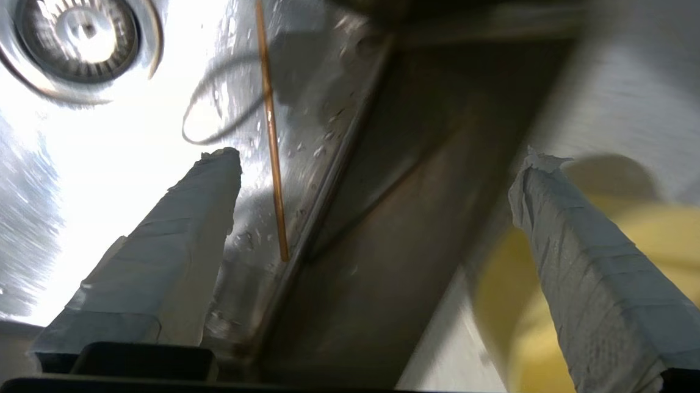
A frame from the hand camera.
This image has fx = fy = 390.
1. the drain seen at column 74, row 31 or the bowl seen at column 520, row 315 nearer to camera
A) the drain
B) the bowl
B)
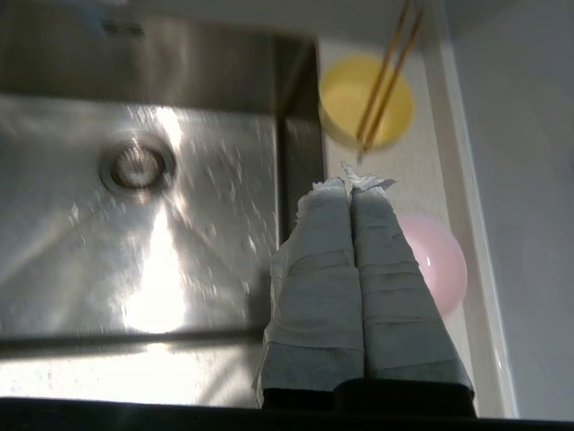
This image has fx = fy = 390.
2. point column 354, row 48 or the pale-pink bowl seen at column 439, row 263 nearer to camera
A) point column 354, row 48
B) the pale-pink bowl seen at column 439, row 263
B)
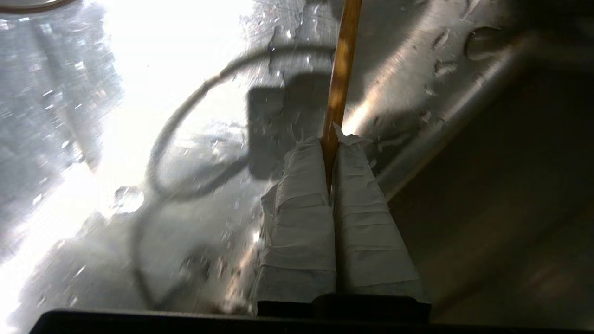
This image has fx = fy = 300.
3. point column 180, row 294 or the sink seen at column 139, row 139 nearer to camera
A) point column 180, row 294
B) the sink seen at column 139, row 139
B)
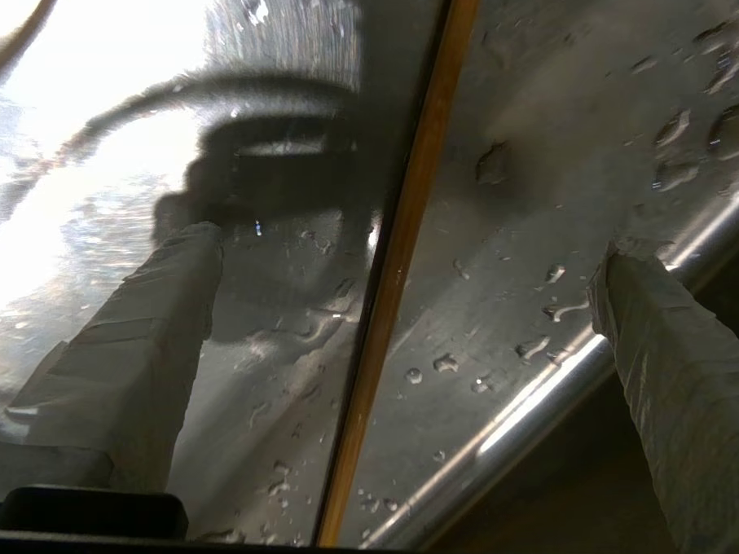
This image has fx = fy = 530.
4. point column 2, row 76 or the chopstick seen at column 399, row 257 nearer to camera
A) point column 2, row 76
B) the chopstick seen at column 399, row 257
A)
